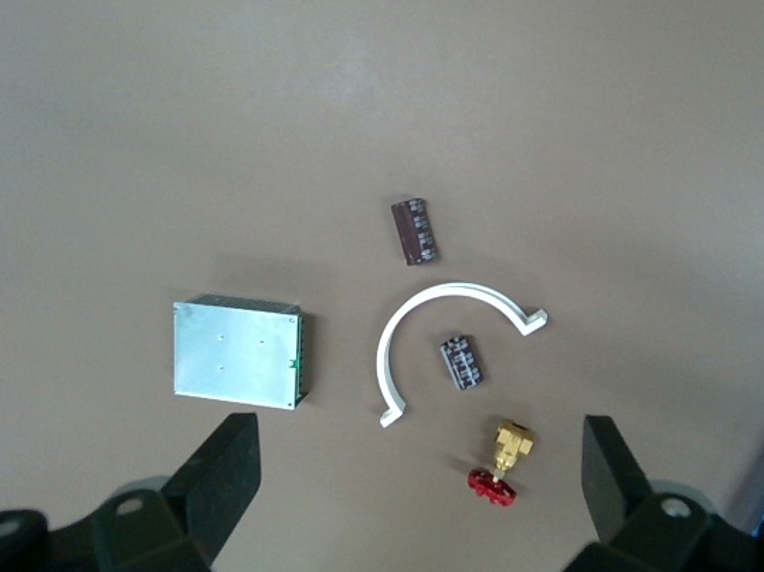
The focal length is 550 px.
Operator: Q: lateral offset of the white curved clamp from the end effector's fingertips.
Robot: Best guess: 4.9 cm to the right.
